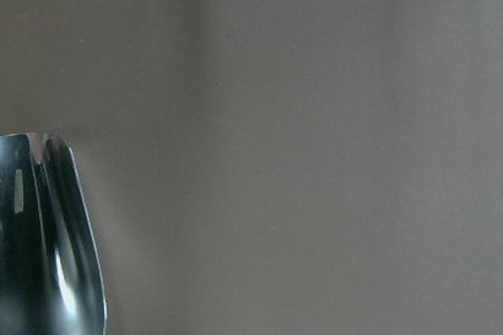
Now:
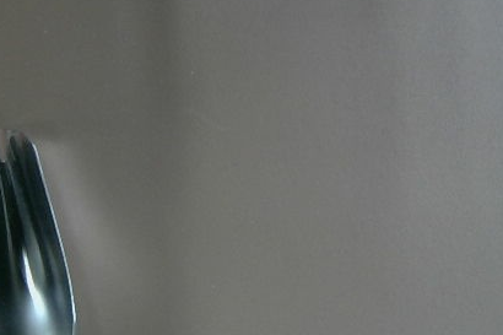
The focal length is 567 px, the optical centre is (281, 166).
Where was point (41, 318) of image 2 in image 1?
[71, 315]
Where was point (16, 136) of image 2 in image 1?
[53, 140]
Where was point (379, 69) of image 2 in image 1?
[400, 83]
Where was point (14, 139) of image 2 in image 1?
[50, 142]
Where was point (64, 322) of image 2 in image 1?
[95, 319]
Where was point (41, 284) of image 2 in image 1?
[72, 282]
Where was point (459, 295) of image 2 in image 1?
[473, 303]
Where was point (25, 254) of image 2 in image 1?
[57, 254]
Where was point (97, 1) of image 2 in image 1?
[131, 13]
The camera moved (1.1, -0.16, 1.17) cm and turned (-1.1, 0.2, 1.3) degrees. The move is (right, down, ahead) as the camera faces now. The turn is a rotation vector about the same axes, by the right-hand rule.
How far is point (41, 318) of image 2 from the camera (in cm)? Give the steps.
Same point in image 1: (71, 315)
Lens distortion: small
Without the rotation = (71, 315) rotated by (1.1, -0.2, -1.3) degrees = (73, 308)
Disparity in x = 73 - 41 = 32 px
Pixels from centre = 73 - 281 = -208 px
Depth = (focal length × move right - pixels from centre × move ahead) / disparity = (567 × 1.1 - (-208) × 1.17) / 32 = (623.7 - (-243.36)) / 32 = 867.06 / 32 = 27.1 cm
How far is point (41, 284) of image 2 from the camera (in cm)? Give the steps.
Same point in image 1: (72, 282)
Lens distortion: small
Without the rotation = (72, 282) rotated by (1.1, -0.2, -1.3) degrees = (73, 276)
Disparity in x = 73 - 41 = 32 px
Pixels from centre = 73 - 281 = -208 px
Depth = (focal length × move right - pixels from centre × move ahead) / disparity = (567 × 1.1 - (-208) × 1.17) / 32 = (623.7 - (-243.36)) / 32 = 867.06 / 32 = 27.1 cm
